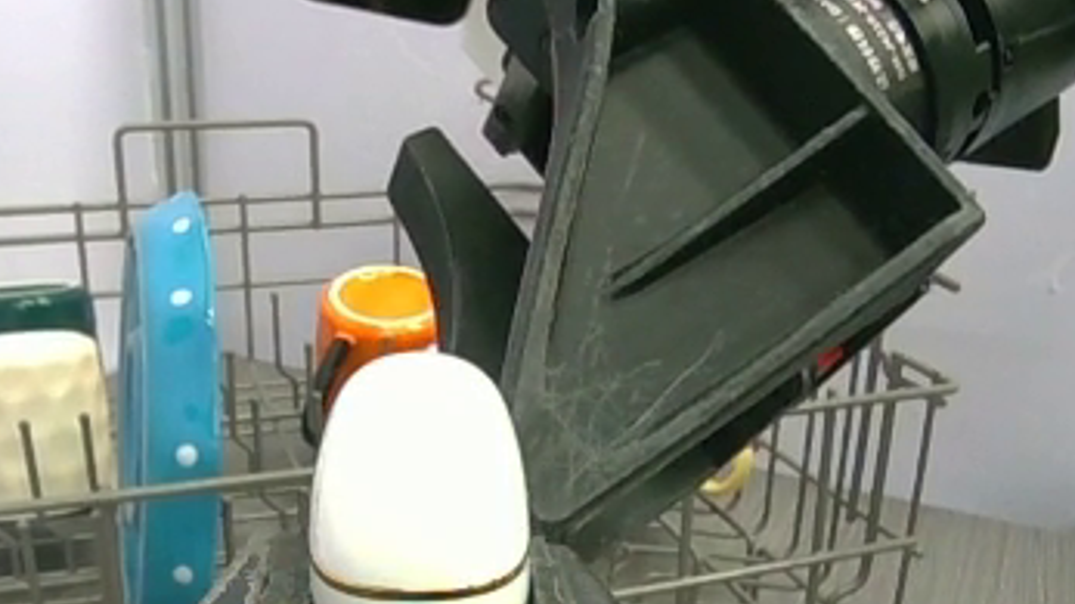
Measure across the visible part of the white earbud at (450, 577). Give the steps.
Physical size ≈ 2.1 cm
Endpoints: (314, 577), (528, 577)
Size in pixels = 528 − 314 = 214 px
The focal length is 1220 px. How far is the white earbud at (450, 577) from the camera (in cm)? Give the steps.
Depth = focal length × physical size / size in pixels = 1220 × 2.1 / 214 = 12.0 cm
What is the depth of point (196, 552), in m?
0.445
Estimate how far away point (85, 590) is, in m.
0.639
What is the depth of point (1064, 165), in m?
0.695
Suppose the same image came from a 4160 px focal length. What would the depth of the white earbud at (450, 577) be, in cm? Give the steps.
Depth = focal length × physical size / size in pixels = 4160 × 2.1 / 214 = 40.8 cm
